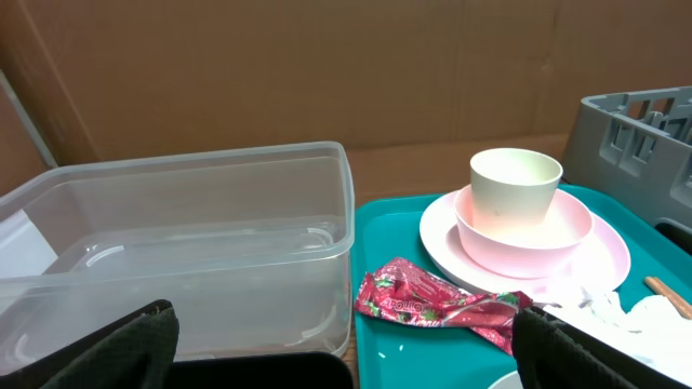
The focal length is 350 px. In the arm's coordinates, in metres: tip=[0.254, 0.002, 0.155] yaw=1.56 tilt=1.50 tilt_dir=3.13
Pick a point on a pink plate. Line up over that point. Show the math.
Pink plate: pixel (597, 270)
Spot straight below the gripper: below the image
Gap right in the image ≈ 0.208 m
Gap up in the image ≈ 0.163 m
Image right, in the arm's axes = (cos(yaw), sin(yaw)) = (cos(1.56), sin(1.56)) = (0.011, 1.000)
Image up, in the arm's axes = (-sin(yaw), cos(yaw)) = (-1.000, 0.011)
Move = gap right × image right + gap up × image up = 0.208 × (0.011, 1.000) + 0.163 × (-1.000, 0.011) = (-0.161, 0.210) m
Goal = tip + move = (0.254, 0.002) + (-0.161, 0.210) = (0.093, 0.212) m
Distance to move = √((-0.161)² + 0.210²) = 0.265 m
Already lined up (within 0.02 m)? 0.265 ≥ 0.02, so no
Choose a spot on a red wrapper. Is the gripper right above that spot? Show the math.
Red wrapper: pixel (407, 297)
Spot straight below the gripper: below the image
Gap right in the image ≈ 0.040 m
Gap up in the image ≈ 0.135 m
Image right, in the arm's axes = (cos(yaw), sin(yaw)) = (cos(1.56), sin(1.56)) = (0.011, 1.000)
Image up, in the arm's axes = (-sin(yaw), cos(yaw)) = (-1.000, 0.011)
Move = gap right × image right + gap up × image up = 0.040 × (0.011, 1.000) + 0.135 × (-1.000, 0.011) = (-0.135, 0.041) m
Goal = tip + move = (0.254, 0.002) + (-0.135, 0.041) = (0.119, 0.043) m
Distance to move = √((-0.135)² + 0.041²) = 0.141 m
Lined up (within 0.02 m)? 0.141 ≥ 0.02, so no
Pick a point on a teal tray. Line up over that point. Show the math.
Teal tray: pixel (412, 357)
Spot straight below the gripper: below the image
Gap right in the image ≈ 0.040 m
Gap up in the image ≈ 0.102 m
Image right, in the arm's axes = (cos(yaw), sin(yaw)) = (cos(1.56), sin(1.56)) = (0.011, 1.000)
Image up, in the arm's axes = (-sin(yaw), cos(yaw)) = (-1.000, 0.011)
Move = gap right × image right + gap up × image up = 0.040 × (0.011, 1.000) + 0.102 × (-1.000, 0.011) = (-0.102, 0.041) m
Goal = tip + move = (0.254, 0.002) + (-0.102, 0.041) = (0.152, 0.043) m
Distance to move = √((-0.102)² + 0.041²) = 0.110 m
Already lined up (within 0.02 m)? 0.110 ≥ 0.02, so no
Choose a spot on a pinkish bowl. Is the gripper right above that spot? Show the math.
Pinkish bowl: pixel (530, 254)
Spot straight below the gripper: below the image
Gap right in the image ≈ 0.142 m
Gap up in the image ≈ 0.158 m
Image right, in the arm's axes = (cos(yaw), sin(yaw)) = (cos(1.56), sin(1.56)) = (0.011, 1.000)
Image up, in the arm's axes = (-sin(yaw), cos(yaw)) = (-1.000, 0.011)
Move = gap right × image right + gap up × image up = 0.142 × (0.011, 1.000) + 0.158 × (-1.000, 0.011) = (-0.156, 0.144) m
Goal = tip + move = (0.254, 0.002) + (-0.156, 0.144) = (0.098, 0.146) m
Distance to move = √((-0.156)² + 0.144²) = 0.212 m
Lined up (within 0.02 m)? 0.212 ≥ 0.02, so no
